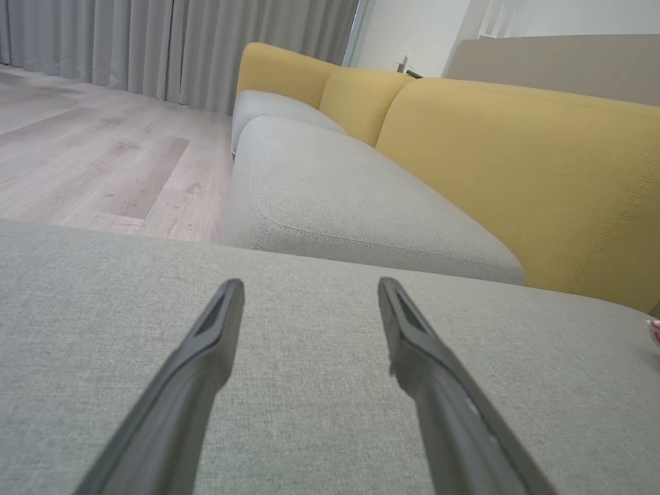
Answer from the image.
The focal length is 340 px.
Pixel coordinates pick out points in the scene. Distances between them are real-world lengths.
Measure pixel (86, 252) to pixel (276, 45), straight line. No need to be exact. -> It comes to 339cm.
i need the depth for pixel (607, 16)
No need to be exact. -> Its depth is about 124cm.
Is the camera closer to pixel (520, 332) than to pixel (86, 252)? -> No
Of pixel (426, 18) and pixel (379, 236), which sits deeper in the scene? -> Pixel (426, 18) is further.
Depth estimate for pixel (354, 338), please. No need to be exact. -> About 23cm.
